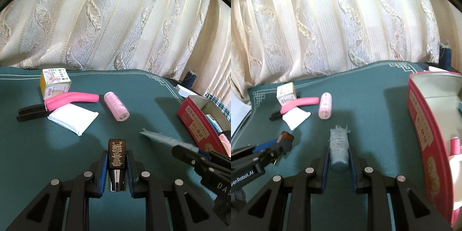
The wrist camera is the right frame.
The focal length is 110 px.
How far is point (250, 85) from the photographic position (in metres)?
0.36

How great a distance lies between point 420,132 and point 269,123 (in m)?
0.39

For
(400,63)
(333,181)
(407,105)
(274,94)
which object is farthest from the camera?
(274,94)

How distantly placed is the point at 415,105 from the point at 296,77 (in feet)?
1.44

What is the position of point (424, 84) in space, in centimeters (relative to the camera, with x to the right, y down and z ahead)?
(13.0, -5.3, 14.2)

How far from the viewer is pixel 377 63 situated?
0.36m

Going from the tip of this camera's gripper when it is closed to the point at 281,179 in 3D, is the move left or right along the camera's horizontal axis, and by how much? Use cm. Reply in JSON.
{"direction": "left", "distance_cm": 3.8}

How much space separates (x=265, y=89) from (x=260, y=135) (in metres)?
0.29

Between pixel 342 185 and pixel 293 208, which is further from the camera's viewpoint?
pixel 342 185

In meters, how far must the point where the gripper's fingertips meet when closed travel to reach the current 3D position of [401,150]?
0.09

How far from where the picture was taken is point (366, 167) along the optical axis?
0.08m

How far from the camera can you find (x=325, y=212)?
9.5cm

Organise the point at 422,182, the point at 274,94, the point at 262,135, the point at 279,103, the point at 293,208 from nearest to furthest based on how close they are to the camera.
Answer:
the point at 293,208 → the point at 422,182 → the point at 262,135 → the point at 279,103 → the point at 274,94

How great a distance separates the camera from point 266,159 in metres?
0.09

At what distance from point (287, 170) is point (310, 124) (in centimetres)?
11.0

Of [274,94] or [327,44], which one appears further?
[274,94]

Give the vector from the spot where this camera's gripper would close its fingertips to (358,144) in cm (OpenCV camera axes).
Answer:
(2.8, 0.1, 3.5)

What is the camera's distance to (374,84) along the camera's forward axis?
0.28 metres

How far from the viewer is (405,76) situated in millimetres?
263

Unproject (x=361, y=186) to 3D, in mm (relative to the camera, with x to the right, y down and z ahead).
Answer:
(11, 49, 64)

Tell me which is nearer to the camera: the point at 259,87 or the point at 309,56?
the point at 309,56

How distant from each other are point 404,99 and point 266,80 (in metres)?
0.54

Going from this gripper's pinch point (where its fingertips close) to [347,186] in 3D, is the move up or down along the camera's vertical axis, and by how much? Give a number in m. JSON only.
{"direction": "down", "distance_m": 0.047}

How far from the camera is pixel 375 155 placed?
140mm

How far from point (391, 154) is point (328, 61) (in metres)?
0.36

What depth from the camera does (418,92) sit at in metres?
0.12

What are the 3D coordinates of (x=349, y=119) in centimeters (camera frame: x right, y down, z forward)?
(0.5, 0.7, 20.8)
